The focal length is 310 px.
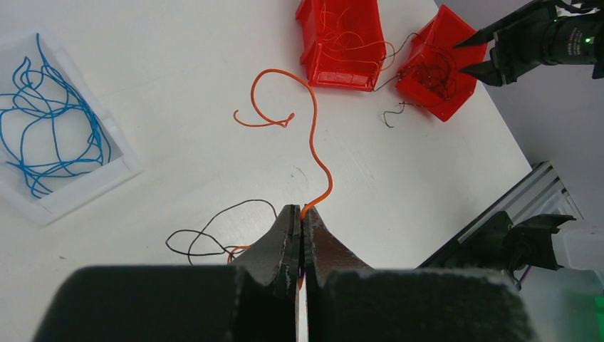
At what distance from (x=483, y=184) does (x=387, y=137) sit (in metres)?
0.231

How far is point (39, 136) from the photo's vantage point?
1.222 ft

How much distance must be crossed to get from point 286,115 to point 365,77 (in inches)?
5.77

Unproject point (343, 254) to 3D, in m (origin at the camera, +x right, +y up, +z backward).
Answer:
(0.010, -0.022, -0.084)

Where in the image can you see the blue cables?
[54, 132]

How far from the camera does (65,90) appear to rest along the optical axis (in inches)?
15.35

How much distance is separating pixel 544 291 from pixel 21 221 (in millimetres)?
855

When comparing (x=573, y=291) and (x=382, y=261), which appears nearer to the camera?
(x=382, y=261)

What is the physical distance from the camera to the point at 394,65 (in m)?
0.599

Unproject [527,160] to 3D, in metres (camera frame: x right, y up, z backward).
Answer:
(0.482, 0.028, -0.667)

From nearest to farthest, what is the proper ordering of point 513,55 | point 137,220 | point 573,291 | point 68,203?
point 68,203 → point 137,220 → point 513,55 → point 573,291

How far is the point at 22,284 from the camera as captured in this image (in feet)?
1.115

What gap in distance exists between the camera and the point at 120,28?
439mm

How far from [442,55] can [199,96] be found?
471 millimetres

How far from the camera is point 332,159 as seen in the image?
0.506 meters

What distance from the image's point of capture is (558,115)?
636mm

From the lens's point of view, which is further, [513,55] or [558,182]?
[558,182]

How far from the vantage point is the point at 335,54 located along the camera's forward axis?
539 mm
